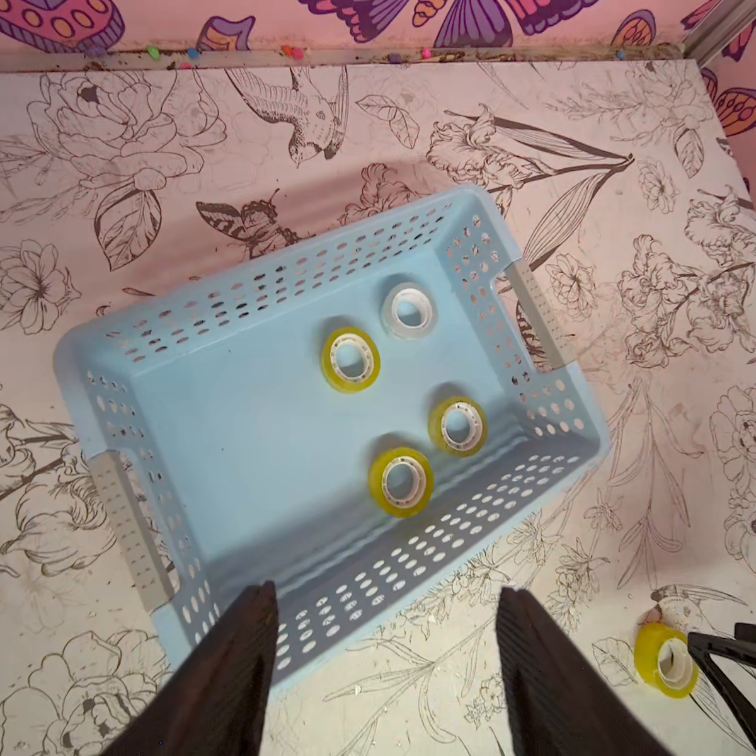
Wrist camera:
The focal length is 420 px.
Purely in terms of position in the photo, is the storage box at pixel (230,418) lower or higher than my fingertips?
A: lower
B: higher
B
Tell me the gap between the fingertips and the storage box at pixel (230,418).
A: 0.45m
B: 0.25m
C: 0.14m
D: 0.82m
B
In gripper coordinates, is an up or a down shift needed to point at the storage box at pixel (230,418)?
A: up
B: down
B
